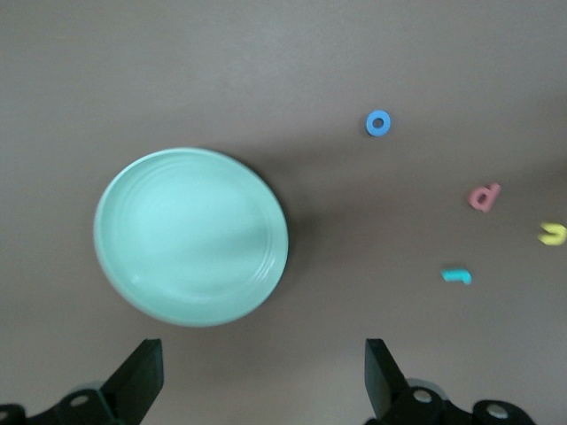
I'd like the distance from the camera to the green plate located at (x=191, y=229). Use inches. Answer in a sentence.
From the lens, the green plate located at (x=191, y=229) is about 14.7 inches away.

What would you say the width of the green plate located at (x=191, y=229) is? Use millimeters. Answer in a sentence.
Edge to edge, the green plate located at (x=191, y=229) spans 197 millimeters.

